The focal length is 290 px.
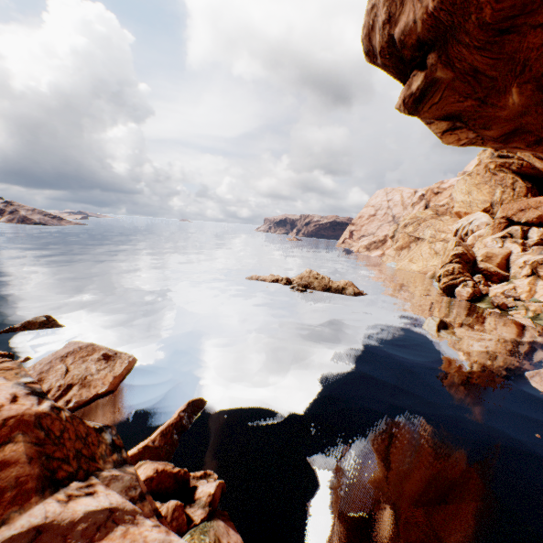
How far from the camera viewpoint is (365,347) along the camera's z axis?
22316 millimetres

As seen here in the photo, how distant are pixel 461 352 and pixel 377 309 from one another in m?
11.2

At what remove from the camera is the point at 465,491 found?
407 inches

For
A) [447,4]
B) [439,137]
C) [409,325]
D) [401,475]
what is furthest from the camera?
[409,325]

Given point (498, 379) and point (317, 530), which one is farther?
point (498, 379)

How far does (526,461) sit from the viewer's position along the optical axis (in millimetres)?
11832

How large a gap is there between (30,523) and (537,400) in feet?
74.9

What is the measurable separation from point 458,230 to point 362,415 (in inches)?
2318

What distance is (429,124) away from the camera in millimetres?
24255

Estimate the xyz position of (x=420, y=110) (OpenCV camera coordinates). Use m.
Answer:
(10.50, -11.29, 20.40)

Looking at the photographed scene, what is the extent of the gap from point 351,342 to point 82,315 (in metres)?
22.4

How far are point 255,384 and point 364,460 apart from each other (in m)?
6.73

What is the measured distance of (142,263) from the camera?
5217 centimetres

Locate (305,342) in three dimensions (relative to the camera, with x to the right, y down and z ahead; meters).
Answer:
(2.64, 5.51, 22.45)

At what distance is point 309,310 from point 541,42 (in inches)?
962

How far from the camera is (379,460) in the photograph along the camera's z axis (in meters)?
11.5

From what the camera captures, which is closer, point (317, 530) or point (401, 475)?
point (317, 530)

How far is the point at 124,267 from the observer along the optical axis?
46.9 metres

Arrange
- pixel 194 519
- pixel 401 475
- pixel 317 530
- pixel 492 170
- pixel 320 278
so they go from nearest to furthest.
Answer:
pixel 194 519 < pixel 317 530 < pixel 401 475 < pixel 320 278 < pixel 492 170

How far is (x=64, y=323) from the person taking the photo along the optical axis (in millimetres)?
22922

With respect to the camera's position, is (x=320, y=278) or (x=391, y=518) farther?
(x=320, y=278)

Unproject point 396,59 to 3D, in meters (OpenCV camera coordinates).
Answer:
(9.21, -15.64, 21.49)

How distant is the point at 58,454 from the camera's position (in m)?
3.80
